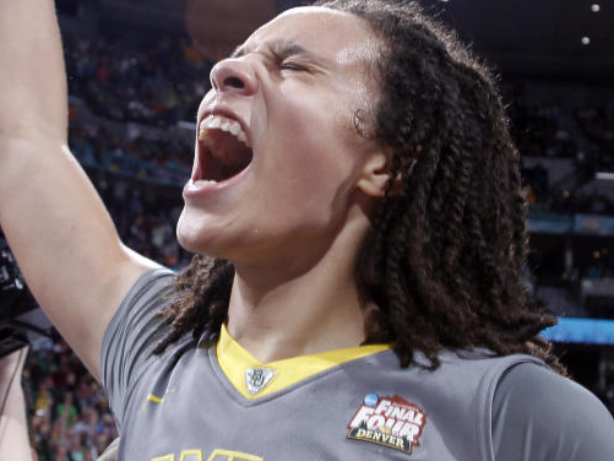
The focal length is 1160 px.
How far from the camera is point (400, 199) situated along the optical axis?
4.80 feet

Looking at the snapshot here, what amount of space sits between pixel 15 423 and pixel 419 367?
159cm

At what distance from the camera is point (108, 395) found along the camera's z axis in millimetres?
1645

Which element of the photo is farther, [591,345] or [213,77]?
[591,345]

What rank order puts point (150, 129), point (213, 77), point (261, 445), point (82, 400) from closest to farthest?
1. point (261, 445)
2. point (213, 77)
3. point (82, 400)
4. point (150, 129)

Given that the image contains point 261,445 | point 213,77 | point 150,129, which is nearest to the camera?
point 261,445

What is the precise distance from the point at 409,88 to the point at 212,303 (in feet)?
1.26

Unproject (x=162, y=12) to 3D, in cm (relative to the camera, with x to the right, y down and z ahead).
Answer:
(-345, -520, 2737)

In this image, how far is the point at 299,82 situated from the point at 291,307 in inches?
11.1

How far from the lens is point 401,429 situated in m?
1.24

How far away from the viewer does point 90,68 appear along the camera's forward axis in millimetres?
24007

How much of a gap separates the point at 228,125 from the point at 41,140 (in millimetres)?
317

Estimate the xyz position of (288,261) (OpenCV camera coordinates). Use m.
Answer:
(-0.02, 0.04, 1.45)

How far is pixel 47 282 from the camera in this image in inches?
63.9

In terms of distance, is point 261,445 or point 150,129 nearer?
point 261,445

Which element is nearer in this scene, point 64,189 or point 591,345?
point 64,189

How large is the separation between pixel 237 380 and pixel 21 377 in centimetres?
152

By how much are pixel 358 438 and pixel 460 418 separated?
106 millimetres

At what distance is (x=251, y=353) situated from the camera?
1420mm

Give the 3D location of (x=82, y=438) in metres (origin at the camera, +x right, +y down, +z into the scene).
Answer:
(-2.78, 2.56, 14.41)

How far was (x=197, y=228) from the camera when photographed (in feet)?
4.57

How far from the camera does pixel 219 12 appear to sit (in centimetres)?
2696

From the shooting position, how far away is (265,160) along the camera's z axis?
4.72 feet
